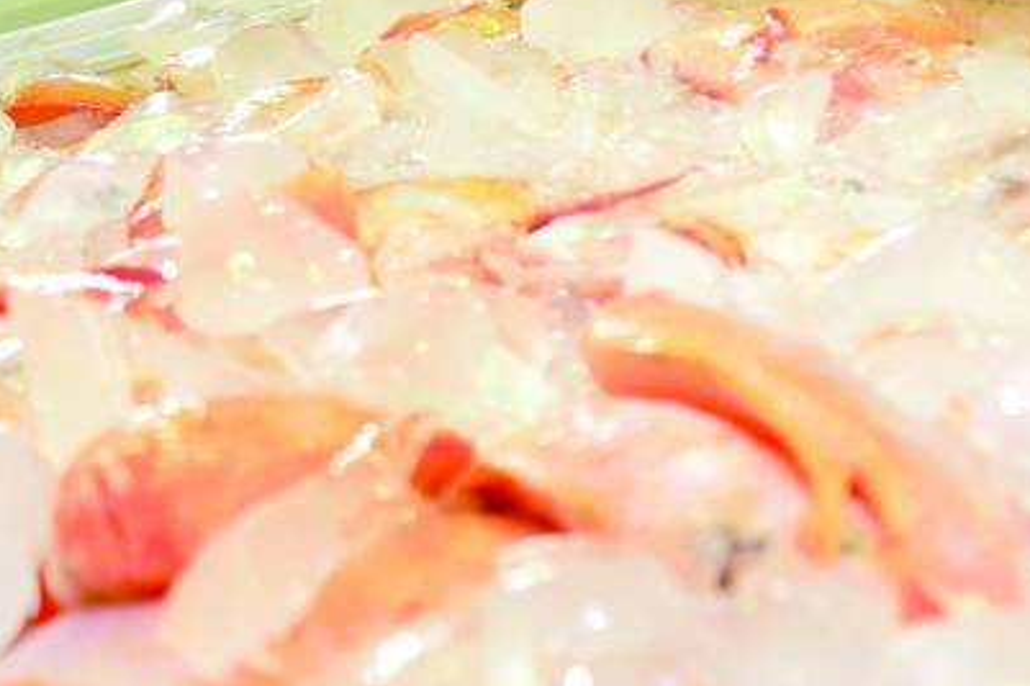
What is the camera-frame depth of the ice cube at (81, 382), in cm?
77.4
